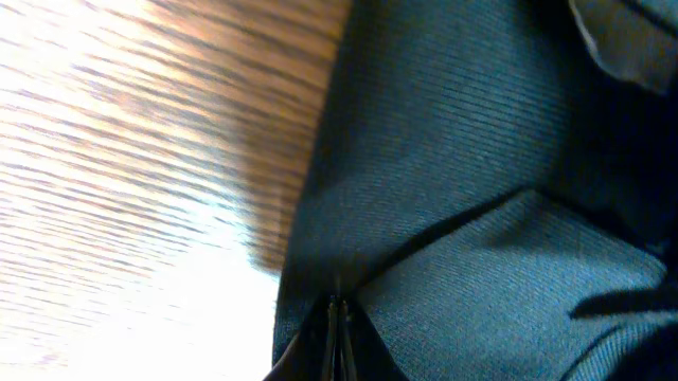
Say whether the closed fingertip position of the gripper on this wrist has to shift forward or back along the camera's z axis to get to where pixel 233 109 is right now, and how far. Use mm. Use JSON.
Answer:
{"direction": "back", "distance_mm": 20}

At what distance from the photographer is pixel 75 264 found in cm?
9.3

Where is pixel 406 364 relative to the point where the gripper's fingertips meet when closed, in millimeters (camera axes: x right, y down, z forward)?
(22, 23, 16)

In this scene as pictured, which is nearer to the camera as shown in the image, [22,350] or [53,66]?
[53,66]

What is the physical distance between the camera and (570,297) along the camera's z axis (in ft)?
0.336

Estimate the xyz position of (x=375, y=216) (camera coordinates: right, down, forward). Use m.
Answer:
(0.009, 0.006, 0.089)

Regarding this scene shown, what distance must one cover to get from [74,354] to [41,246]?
4.0 centimetres

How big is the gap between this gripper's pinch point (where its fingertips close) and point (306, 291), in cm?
1.0

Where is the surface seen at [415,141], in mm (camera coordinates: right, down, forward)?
(18, -12, 81)

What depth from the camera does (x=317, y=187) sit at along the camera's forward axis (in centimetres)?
8.3

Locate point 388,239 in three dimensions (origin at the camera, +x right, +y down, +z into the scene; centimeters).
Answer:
(1.3, 1.3, 9.2)

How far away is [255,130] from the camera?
0.077 meters

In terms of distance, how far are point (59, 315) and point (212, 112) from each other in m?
0.081

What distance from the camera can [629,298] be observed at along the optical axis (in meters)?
0.104

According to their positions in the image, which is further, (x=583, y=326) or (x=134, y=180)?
(x=583, y=326)

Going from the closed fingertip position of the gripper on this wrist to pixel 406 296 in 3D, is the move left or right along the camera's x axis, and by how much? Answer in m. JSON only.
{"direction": "right", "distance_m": 0.020}

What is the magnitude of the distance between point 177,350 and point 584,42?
136mm

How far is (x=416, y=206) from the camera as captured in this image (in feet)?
0.290

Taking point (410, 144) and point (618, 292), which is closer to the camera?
point (410, 144)

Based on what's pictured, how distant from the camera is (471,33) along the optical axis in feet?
0.238

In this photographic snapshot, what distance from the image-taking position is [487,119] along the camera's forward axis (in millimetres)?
80

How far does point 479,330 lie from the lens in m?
0.108

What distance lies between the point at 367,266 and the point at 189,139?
5.6cm

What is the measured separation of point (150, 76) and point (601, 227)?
118 millimetres

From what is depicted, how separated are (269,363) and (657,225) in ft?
0.391
